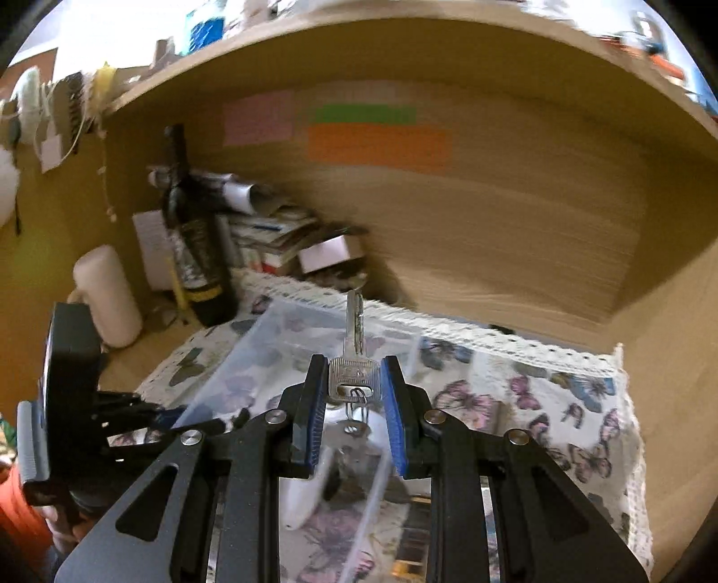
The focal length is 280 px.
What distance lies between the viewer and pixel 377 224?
40.3 centimetres

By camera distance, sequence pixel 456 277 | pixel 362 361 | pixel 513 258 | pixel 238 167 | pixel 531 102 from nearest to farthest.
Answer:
pixel 362 361
pixel 531 102
pixel 513 258
pixel 456 277
pixel 238 167

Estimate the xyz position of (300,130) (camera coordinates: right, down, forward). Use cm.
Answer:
(-7.8, -25.4, 36.2)

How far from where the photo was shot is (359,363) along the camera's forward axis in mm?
128

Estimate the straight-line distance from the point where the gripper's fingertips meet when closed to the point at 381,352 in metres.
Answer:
0.201

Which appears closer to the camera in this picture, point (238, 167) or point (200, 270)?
point (200, 270)

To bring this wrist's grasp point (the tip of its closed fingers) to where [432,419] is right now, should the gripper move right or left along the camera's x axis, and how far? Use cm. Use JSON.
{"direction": "right", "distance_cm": 2.4}

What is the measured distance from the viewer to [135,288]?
1.216 feet

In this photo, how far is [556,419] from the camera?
23.7cm

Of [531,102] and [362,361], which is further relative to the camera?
[531,102]

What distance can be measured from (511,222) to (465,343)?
17.7 centimetres

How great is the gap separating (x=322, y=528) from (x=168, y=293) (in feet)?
1.534

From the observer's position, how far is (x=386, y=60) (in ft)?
0.780

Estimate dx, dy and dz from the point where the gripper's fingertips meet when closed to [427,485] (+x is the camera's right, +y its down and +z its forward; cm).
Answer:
(6.7, 13.2, 7.1)

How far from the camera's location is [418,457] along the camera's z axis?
66mm

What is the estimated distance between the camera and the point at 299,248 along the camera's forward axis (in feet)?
1.292

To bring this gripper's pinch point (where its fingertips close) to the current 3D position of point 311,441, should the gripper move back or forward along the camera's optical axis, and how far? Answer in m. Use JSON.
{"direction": "back", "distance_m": 0.056}

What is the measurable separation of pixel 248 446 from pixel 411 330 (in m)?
0.312

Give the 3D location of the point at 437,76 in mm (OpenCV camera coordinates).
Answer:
(105, -270, 247)

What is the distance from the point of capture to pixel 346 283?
1.263 ft

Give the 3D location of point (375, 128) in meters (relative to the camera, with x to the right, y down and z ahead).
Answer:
(0.033, -0.228, 0.325)

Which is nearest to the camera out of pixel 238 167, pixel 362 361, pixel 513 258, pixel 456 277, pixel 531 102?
pixel 362 361

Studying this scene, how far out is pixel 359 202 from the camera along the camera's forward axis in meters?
0.395

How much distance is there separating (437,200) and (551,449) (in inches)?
13.58

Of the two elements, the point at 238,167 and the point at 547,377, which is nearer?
the point at 547,377

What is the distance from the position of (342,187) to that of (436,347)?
265 millimetres

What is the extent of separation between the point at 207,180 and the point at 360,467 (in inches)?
14.87
